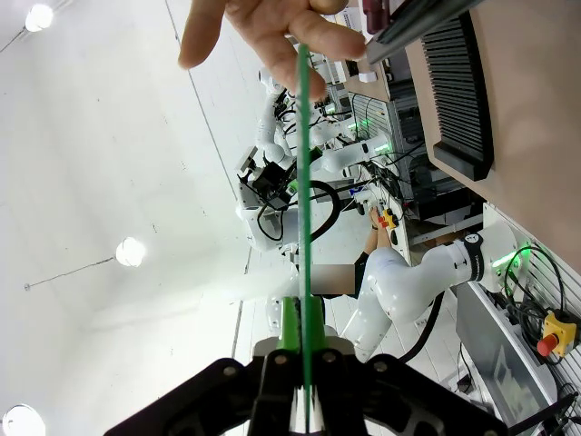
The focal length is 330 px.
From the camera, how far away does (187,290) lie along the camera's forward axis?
4886mm

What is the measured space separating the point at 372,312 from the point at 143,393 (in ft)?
11.640

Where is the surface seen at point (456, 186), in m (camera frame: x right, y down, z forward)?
(1.166, -0.268, 2.118)

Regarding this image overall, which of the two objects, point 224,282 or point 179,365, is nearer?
point 179,365

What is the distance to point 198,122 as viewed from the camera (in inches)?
186.06

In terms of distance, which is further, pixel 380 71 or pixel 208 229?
pixel 208 229

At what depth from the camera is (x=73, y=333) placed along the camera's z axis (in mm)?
4135

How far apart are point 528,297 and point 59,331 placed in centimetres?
539.9

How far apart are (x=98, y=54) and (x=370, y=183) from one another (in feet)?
14.449

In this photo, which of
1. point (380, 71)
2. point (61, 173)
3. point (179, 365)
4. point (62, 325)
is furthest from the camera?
point (61, 173)

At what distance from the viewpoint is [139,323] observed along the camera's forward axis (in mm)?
4317

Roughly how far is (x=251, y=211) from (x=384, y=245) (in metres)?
1.907

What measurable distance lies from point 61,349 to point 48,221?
1.994 metres

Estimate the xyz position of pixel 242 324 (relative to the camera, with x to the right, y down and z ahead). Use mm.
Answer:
(-643, 1295, 4040)

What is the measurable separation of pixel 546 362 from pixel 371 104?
1.703 meters

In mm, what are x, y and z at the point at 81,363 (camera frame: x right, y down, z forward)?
(-3029, 1999, 3673)

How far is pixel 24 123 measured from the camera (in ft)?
11.928

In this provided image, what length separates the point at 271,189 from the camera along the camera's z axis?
0.737 meters

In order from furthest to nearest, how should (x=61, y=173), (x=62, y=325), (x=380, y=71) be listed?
(x=61, y=173) → (x=62, y=325) → (x=380, y=71)

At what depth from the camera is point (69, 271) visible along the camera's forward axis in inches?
174.31

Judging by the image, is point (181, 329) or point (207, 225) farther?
point (207, 225)

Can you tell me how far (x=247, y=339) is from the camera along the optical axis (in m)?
3.795

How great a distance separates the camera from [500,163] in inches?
19.19
